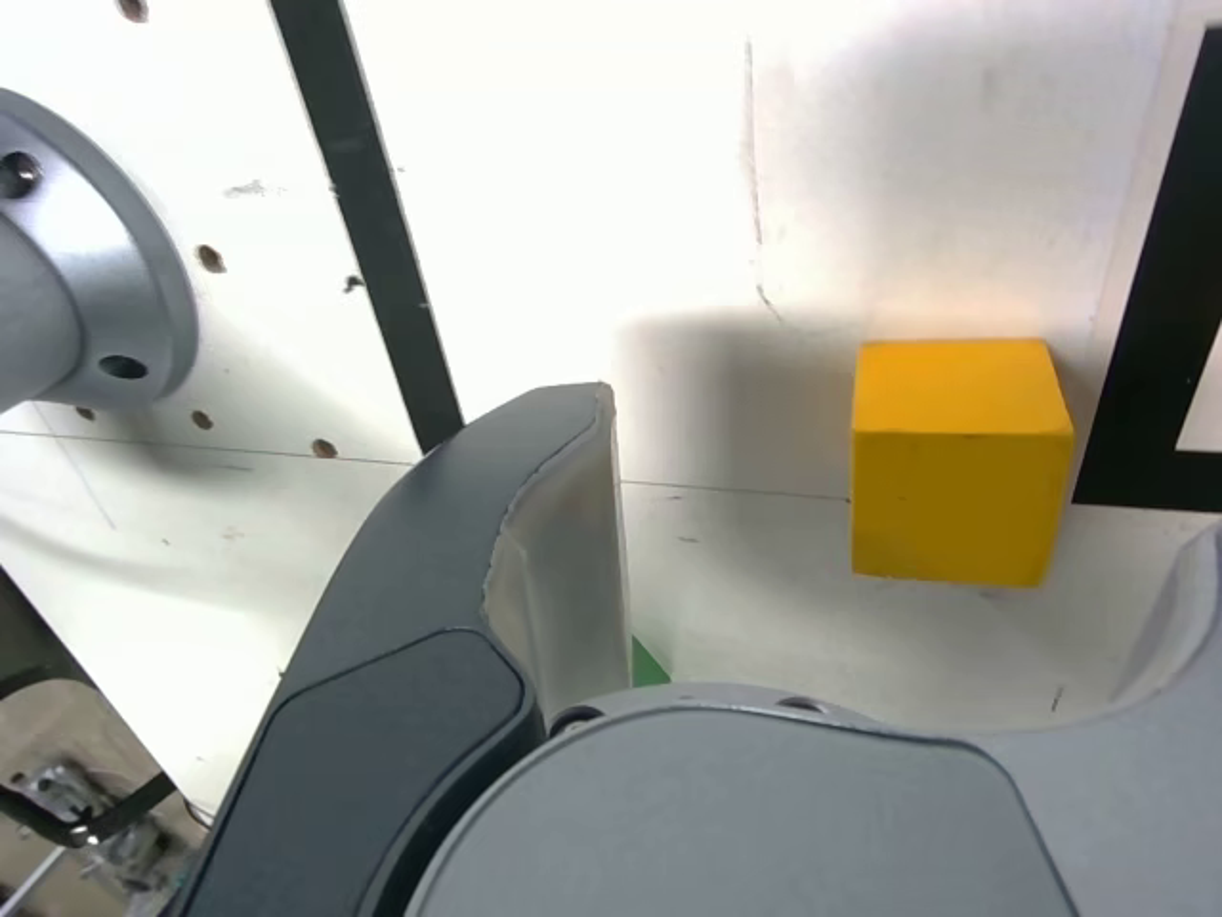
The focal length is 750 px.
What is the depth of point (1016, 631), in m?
0.218
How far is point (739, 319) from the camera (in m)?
0.187
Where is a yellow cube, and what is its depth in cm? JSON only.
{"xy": [961, 421], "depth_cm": 14.5}
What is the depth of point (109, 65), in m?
0.197
